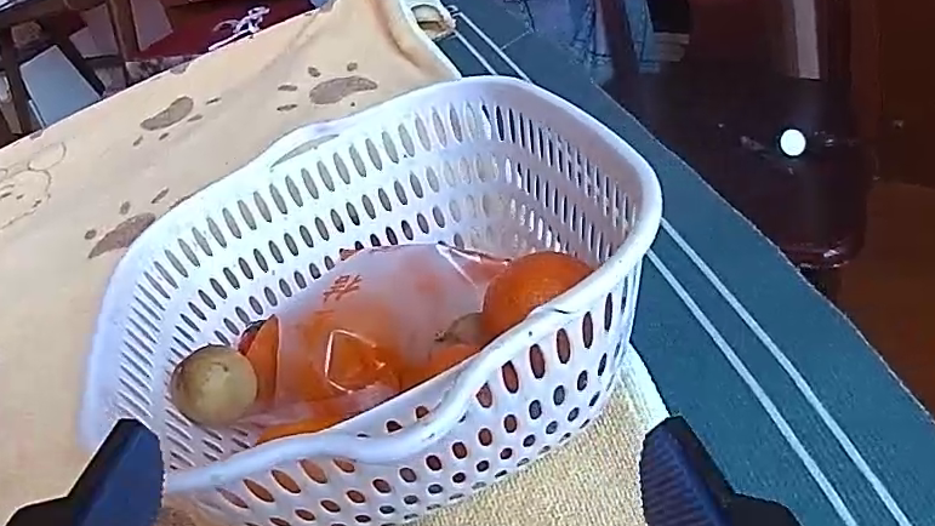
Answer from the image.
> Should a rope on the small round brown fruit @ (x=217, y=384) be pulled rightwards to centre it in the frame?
yes
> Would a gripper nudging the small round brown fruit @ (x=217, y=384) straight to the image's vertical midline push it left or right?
right
